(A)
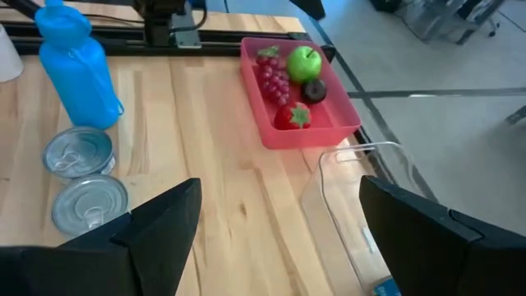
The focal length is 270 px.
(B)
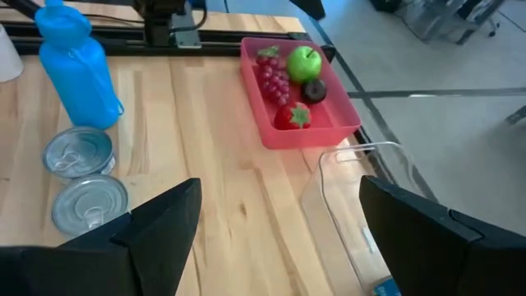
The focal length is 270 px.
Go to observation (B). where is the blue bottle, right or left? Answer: left
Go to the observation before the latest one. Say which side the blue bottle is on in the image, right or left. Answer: left
